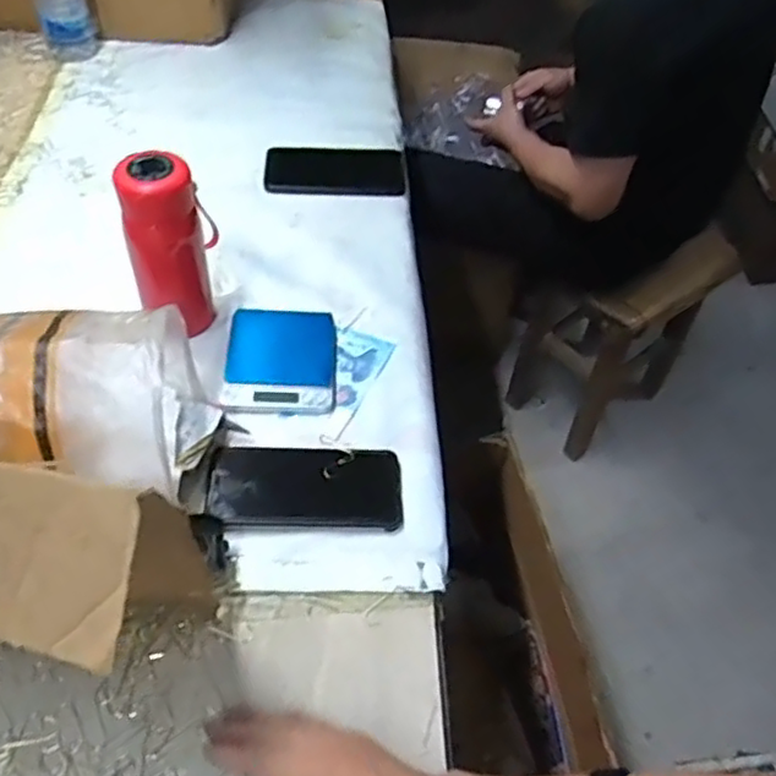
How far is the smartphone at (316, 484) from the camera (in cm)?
63.3
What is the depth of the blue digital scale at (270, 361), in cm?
71.8
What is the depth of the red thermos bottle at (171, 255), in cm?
69.5
